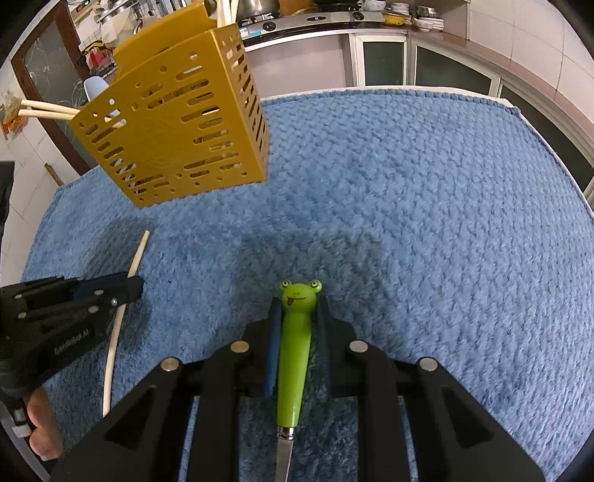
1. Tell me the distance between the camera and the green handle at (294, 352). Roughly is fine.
11cm
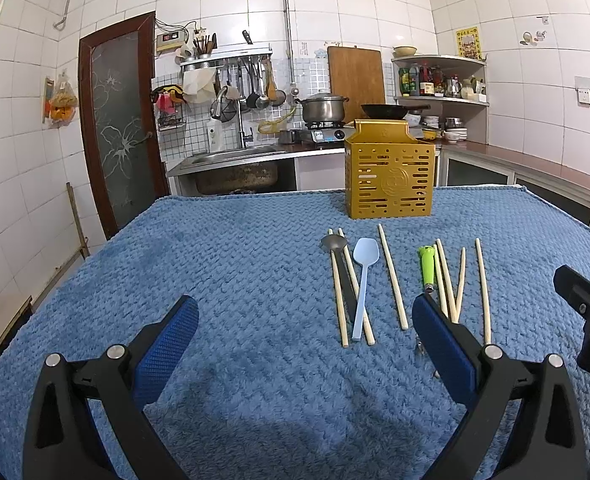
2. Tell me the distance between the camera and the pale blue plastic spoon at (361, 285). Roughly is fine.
26cm
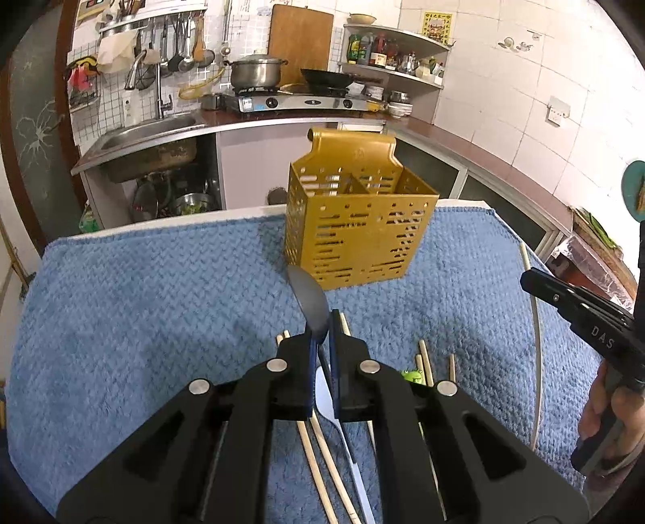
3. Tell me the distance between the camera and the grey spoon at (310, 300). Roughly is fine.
12cm
